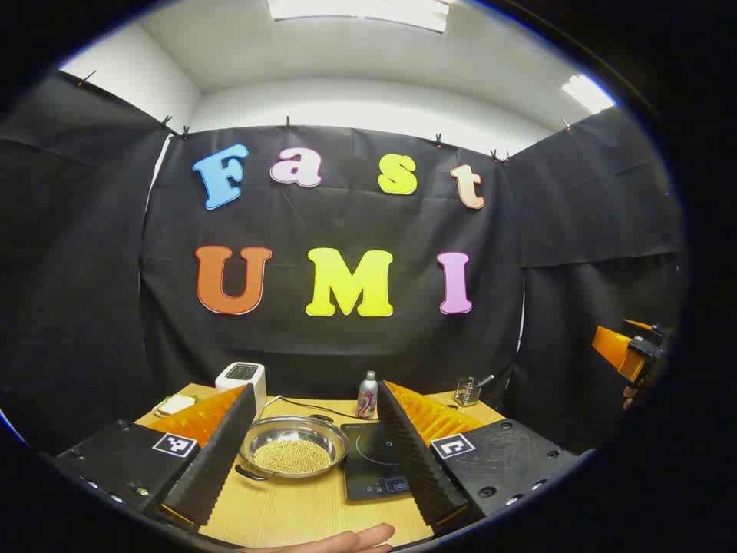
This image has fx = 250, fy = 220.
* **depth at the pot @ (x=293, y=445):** 45.7 centimeters
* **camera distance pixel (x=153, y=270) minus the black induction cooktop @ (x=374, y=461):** 33.3 centimeters
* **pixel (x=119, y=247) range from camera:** 56.9 centimeters
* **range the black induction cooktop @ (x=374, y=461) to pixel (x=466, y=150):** 159.7 centimeters
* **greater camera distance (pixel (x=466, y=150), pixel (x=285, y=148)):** pixel (x=466, y=150)
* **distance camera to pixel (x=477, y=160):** 118.0 centimeters
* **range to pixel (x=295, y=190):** 95.3 centimeters
